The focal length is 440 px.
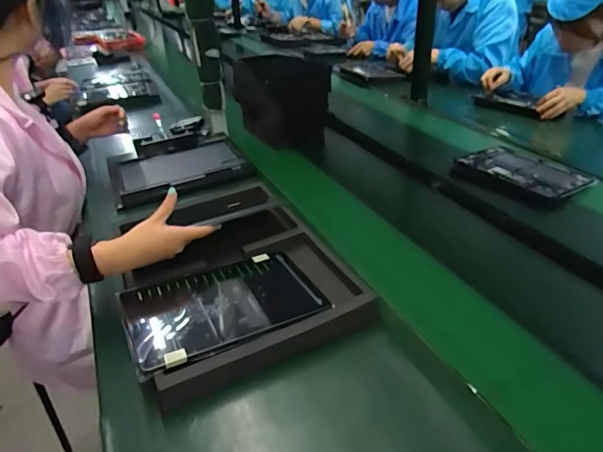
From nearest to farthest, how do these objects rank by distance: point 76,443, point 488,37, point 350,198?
1. point 350,198
2. point 76,443
3. point 488,37

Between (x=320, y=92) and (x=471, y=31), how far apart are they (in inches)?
33.47

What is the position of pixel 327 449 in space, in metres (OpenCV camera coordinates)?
(0.028, 0.238, 0.459)

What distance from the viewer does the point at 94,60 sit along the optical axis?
2.190m

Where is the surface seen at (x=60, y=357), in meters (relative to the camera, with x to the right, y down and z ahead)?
(-0.490, 0.269, 0.918)

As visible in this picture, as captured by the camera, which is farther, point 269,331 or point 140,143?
point 140,143

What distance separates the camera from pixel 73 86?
1614mm

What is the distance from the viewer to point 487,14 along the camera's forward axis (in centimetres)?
161.2

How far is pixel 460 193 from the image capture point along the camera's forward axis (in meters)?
0.907

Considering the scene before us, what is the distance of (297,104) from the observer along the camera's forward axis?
118.4 centimetres

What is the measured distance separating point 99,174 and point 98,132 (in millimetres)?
103

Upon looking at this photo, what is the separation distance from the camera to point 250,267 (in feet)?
2.310

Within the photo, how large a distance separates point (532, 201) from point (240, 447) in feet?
2.485

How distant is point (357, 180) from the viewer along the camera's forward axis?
3.770 feet

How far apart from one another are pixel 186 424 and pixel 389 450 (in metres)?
0.225

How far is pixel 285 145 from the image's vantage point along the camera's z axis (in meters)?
1.245

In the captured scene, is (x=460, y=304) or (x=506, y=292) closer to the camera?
(x=460, y=304)

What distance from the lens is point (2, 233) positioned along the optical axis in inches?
24.37

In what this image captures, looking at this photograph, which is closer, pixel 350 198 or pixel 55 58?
pixel 350 198

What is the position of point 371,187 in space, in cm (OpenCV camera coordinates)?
(17.9, -9.7, 111.7)

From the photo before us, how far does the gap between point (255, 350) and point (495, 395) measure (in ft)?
0.960

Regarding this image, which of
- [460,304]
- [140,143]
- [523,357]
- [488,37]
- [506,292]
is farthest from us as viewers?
[488,37]

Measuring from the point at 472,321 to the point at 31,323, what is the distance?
2.706ft
